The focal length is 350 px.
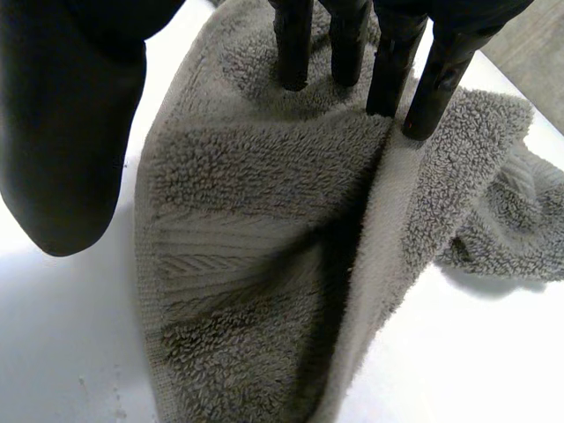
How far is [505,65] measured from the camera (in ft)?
2.195

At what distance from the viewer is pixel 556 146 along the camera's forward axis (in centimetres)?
57.7

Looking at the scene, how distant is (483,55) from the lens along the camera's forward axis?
68.4cm

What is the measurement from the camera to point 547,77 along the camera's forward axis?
624 millimetres

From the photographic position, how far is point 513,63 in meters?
0.659
